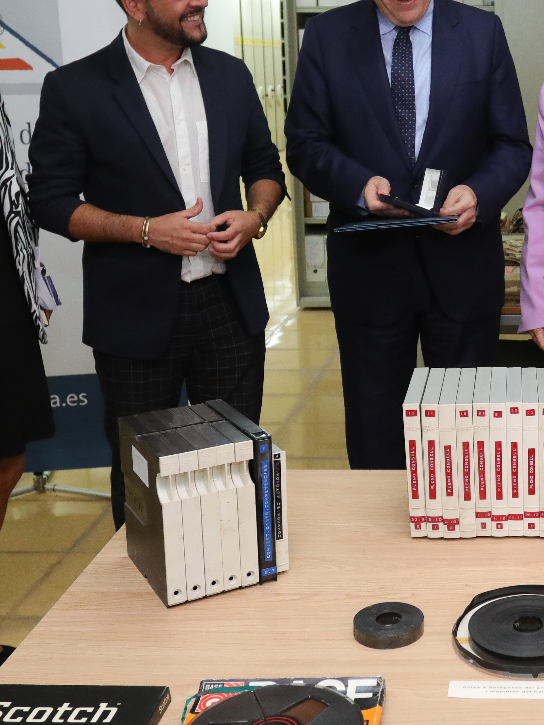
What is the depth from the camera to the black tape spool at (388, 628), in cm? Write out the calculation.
Edge pixels: (353, 625), (422, 625)
Real size parallel to the image plane ≈ 10.4 cm
Apparent size = 422 - 353 = 69 px
Focal length ≈ 1110 px
Distance = focal length × real size / apparent size = 1110 × 10.4 / 69 = 167.3 cm
